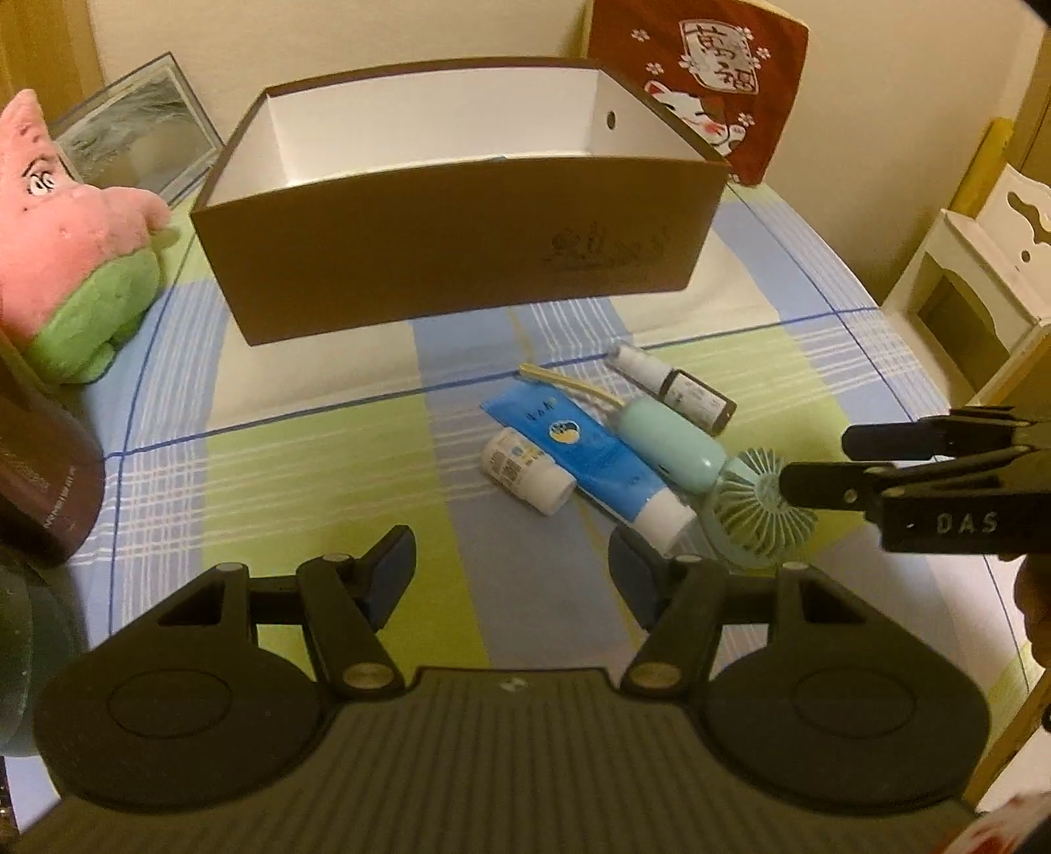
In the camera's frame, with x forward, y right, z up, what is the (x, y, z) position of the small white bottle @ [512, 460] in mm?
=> (252, 0, -22)
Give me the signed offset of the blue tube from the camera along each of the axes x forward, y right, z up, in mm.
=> (260, 51, -28)
